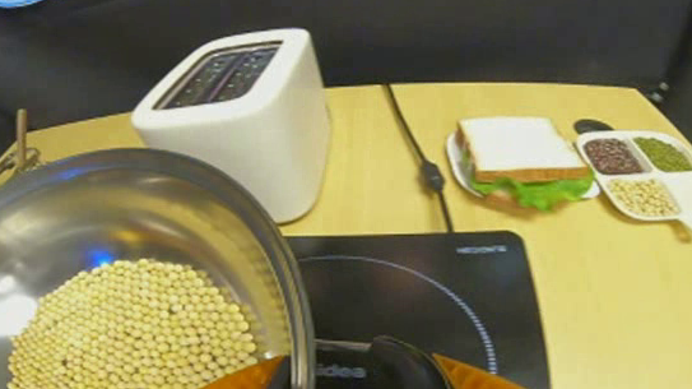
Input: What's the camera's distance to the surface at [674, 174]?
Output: The camera is 33.1 centimetres from the surface at [674, 174].
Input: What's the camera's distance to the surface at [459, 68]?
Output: The camera is 61.6 centimetres from the surface at [459, 68].
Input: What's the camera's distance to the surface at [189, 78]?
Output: The camera is 29.4 centimetres from the surface at [189, 78].
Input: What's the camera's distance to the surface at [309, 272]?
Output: The camera is 27.2 centimetres from the surface at [309, 272].
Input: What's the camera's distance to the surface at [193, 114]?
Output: The camera is 24.5 centimetres from the surface at [193, 114].
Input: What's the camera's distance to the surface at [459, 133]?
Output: The camera is 39.6 centimetres from the surface at [459, 133].
